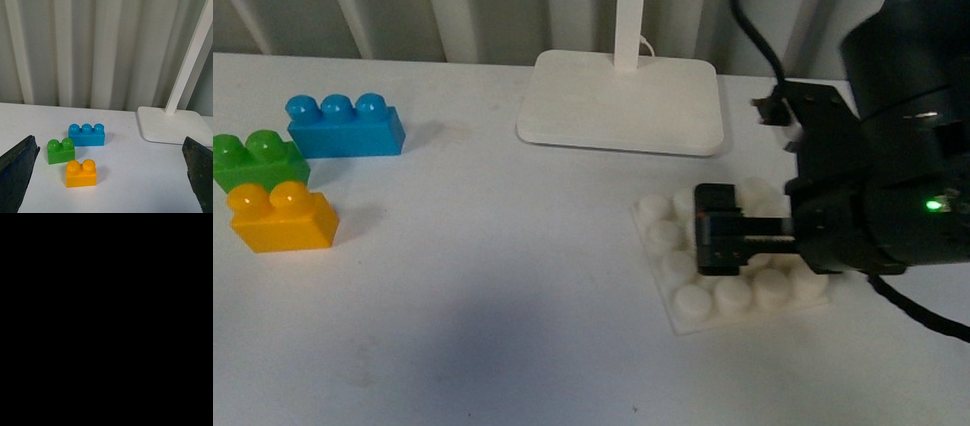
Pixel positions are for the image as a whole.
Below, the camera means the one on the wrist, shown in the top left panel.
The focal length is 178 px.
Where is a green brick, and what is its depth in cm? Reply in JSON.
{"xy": [60, 151], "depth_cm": 41.5}
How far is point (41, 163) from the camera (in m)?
0.433
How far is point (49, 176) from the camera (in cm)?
40.5
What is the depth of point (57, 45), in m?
0.572
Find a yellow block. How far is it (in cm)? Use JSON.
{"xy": [81, 174], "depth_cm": 36.7}
